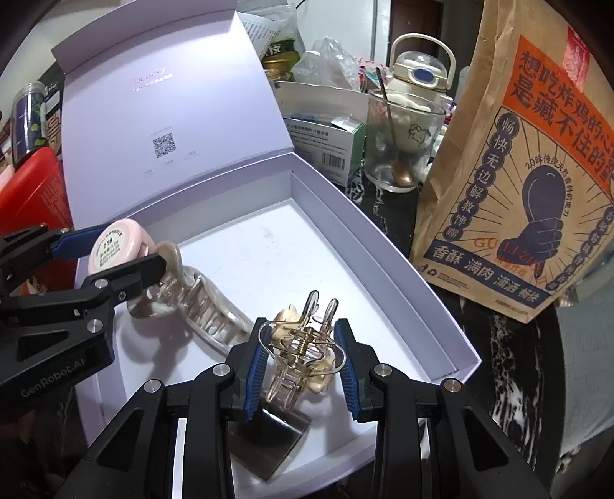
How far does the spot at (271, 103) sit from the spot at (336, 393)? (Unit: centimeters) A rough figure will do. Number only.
25
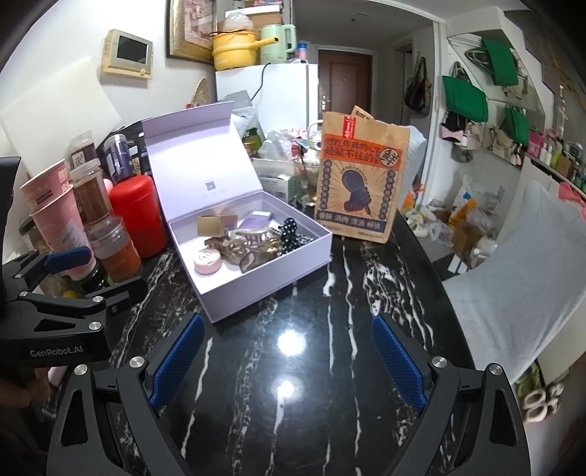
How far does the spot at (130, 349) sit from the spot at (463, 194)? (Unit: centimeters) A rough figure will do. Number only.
230
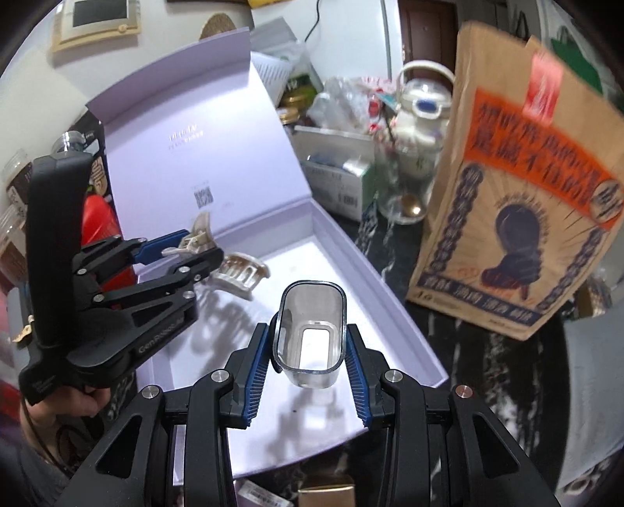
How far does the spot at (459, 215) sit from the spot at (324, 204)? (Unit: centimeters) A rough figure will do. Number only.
21
